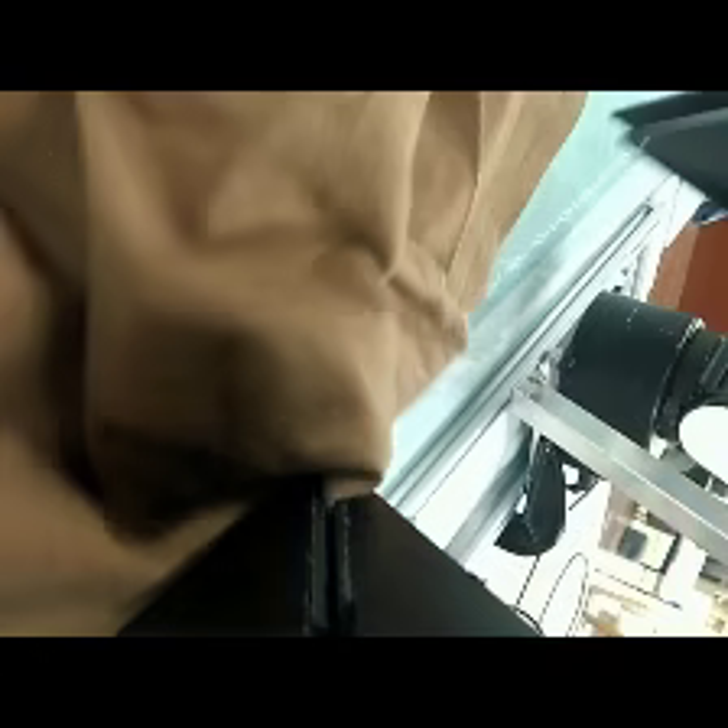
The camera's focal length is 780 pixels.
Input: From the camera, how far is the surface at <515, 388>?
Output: approximately 51.5 centimeters
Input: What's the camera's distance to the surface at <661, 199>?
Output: approximately 70.0 centimeters
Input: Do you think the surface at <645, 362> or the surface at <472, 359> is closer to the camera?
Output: the surface at <472, 359>
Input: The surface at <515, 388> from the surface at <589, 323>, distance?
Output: approximately 11.0 centimeters
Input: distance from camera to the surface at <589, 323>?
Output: approximately 58.4 centimeters
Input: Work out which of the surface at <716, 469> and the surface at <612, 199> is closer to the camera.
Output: the surface at <716, 469>
